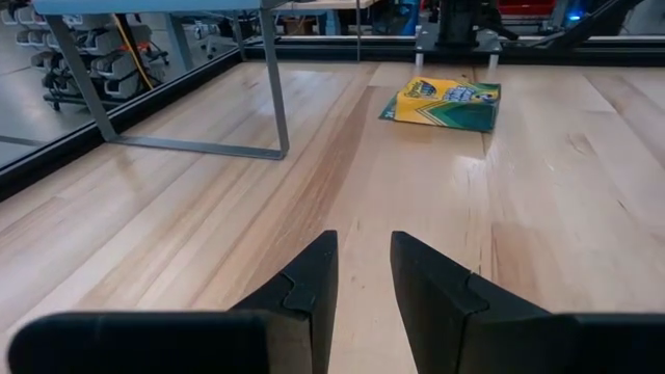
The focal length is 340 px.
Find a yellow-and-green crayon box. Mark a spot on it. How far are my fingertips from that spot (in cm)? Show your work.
Where the fingertips would meet: at (366, 248), depth ≈ 11.0 cm
Yellow-and-green crayon box: at (455, 104), depth ≈ 33.1 cm
Forward = object depth - fingertip depth = 33.1 - 11.0 = 22.1 cm
Right of the fingertips ≈ 10.8 cm
Down from the fingertips ≈ -10.3 cm
Total distance = √(forward² + right² + down²) = √(22.1² + 10.8² + (-10.3)²) = 26.7 cm
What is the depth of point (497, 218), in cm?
22.9
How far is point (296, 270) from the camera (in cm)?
7.7
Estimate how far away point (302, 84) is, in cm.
48.0
